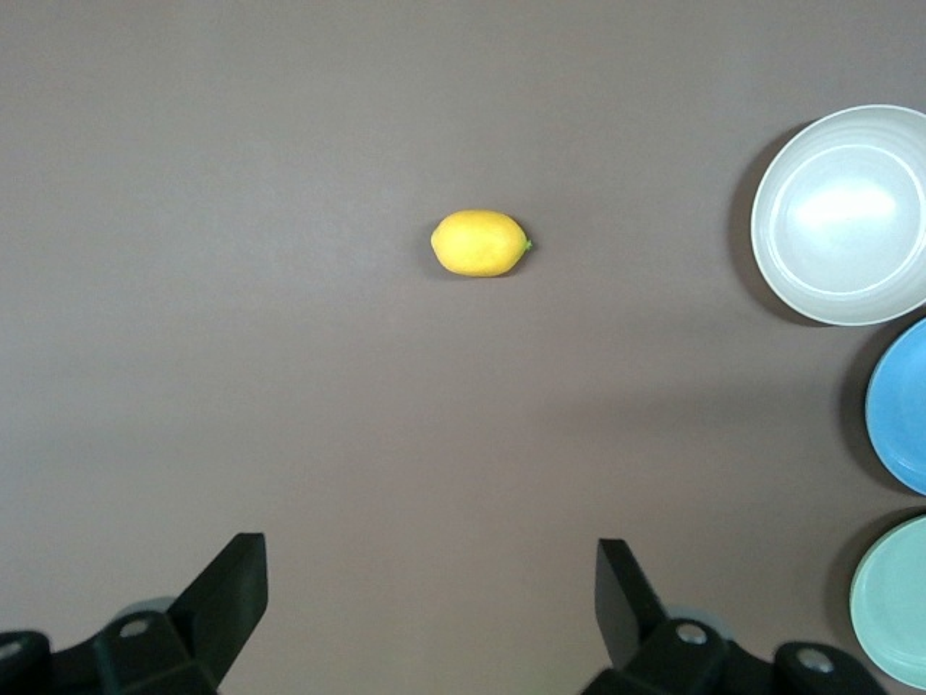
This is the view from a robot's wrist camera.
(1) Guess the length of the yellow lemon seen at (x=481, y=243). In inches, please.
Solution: 3.8
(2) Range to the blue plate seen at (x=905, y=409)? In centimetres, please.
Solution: 54.6
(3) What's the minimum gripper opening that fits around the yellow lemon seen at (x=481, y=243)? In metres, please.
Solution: 0.061
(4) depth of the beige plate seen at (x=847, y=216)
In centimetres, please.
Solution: 52.5
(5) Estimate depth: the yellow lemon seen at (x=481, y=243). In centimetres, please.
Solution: 50.9
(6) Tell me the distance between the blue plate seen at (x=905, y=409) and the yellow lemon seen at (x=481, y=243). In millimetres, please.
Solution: 447
